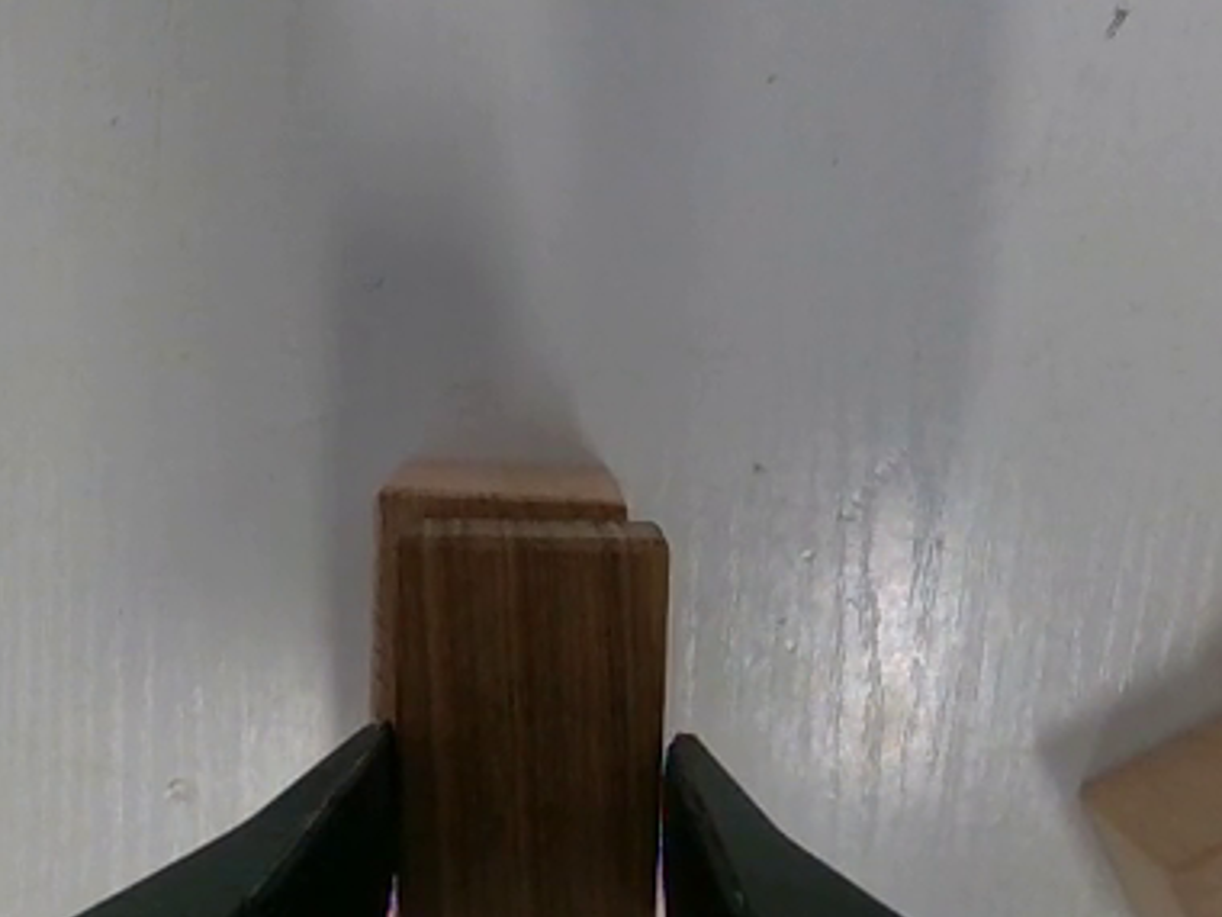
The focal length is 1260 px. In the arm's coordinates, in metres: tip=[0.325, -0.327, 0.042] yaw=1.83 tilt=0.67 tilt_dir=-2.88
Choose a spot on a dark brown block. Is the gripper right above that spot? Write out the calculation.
Dark brown block: at (532, 638)
Where the gripper would land: (524, 759)
Offset right in the picture ≈ 0.001 m
Offset up in the picture ≈ 0.017 m
Picture right, in the arm's axes = (cos(yaw), sin(yaw)) = (cos(1.83), sin(1.83)) = (-0.256, 0.967)
Picture up, in the arm's axes = (-sin(yaw), cos(yaw)) = (-0.967, -0.256)
Move = offset right · picture right + offset up · picture up = 0.001 · (-0.256, 0.967) + 0.017 · (-0.967, -0.256) = (-0.017, -0.003) m
New position = tip + move = (0.325, -0.327) + (-0.017, -0.003) = (0.308, -0.330) m
Length of the move = √((-0.017)² + (-0.003)²) = 0.017 m
Lined up (within 0.02 m)? 0.017 < 0.02, so yes
